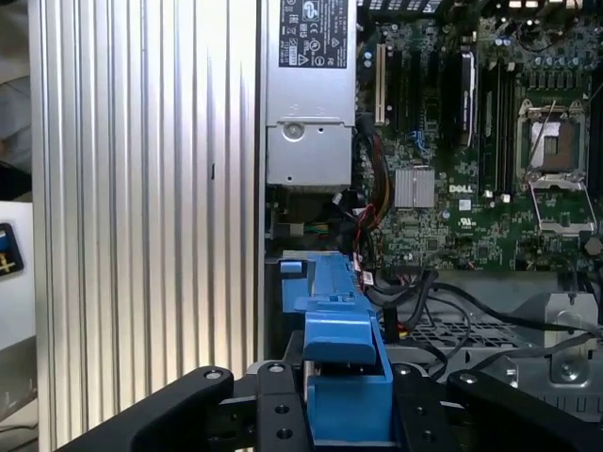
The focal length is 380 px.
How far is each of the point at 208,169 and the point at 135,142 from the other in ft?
0.302

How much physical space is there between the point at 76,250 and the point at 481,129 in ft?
1.619

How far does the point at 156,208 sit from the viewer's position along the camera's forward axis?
0.443 metres

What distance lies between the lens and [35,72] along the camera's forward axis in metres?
0.443

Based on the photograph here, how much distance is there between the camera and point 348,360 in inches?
4.18

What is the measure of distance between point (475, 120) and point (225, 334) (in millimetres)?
358

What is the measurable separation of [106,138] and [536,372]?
52.2cm

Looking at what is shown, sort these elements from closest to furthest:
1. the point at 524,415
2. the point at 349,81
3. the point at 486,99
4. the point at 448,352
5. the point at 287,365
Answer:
the point at 524,415 → the point at 287,365 → the point at 349,81 → the point at 448,352 → the point at 486,99

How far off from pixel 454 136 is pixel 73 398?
1.743ft

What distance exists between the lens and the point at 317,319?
113 millimetres

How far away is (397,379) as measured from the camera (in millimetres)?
107

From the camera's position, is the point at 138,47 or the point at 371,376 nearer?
the point at 371,376

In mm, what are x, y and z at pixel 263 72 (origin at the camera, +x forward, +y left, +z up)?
(270, 27, 115)

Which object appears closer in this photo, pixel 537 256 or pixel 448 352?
pixel 448 352

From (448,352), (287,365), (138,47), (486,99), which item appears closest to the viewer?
(287,365)

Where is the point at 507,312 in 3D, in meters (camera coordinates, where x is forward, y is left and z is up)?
(0.439, -0.245, -0.096)

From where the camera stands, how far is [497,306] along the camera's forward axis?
0.440 m

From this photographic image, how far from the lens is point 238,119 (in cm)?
44.2

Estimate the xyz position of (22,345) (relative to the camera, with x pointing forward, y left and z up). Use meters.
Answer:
(0.478, 0.361, -0.148)

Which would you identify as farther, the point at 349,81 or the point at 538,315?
the point at 538,315

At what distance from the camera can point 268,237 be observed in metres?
0.303

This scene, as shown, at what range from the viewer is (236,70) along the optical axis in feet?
1.448

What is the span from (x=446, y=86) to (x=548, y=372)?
1.012 feet
